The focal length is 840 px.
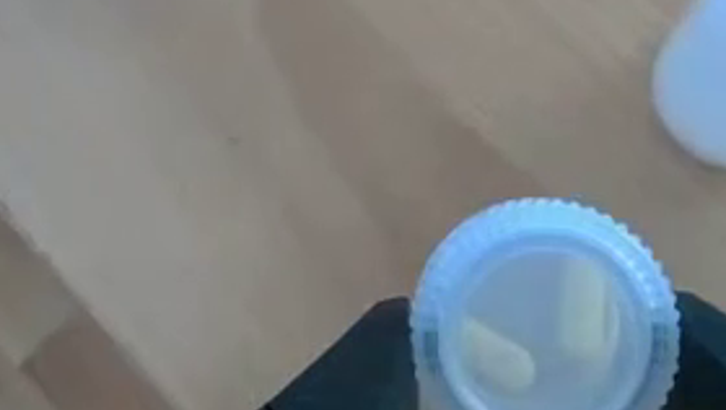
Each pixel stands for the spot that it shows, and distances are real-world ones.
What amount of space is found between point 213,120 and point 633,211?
0.287 ft

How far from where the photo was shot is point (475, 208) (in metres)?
0.169

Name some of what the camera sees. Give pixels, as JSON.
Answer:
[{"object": "clear bottle", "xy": [543, 336]}]

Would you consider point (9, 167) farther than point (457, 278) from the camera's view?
Yes

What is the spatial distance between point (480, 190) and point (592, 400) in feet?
0.253

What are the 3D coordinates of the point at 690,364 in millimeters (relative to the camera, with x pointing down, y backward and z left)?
(17, -86, -35)

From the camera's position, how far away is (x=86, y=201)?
0.175m

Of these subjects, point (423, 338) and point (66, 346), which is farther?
point (66, 346)

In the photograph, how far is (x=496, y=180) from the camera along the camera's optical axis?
17.0 cm

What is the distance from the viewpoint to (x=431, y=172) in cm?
17.1

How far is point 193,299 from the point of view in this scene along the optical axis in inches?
6.71

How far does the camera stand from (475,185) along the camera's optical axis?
170 mm

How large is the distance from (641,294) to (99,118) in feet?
0.402

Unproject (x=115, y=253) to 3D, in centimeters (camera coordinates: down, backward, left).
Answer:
(0.9, -17.3, 4.8)

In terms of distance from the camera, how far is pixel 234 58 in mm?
178

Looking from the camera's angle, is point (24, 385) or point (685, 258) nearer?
point (685, 258)

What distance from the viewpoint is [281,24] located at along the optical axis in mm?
179

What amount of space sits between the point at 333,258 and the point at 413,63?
0.044m
